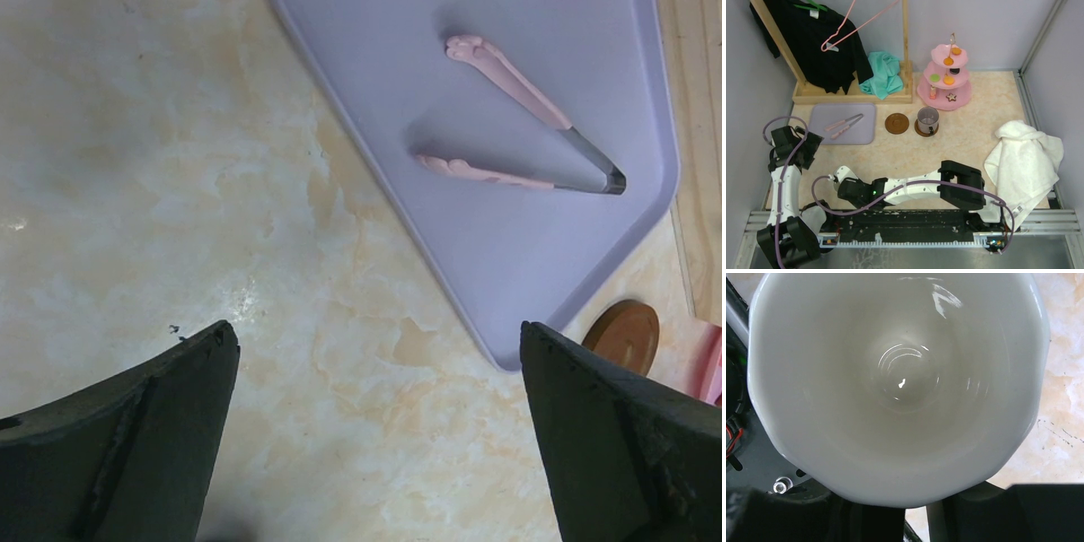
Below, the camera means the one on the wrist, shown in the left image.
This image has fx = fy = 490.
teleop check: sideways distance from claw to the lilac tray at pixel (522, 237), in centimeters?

Right by 10 centimeters

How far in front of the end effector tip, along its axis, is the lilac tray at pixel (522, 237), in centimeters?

14 centimeters

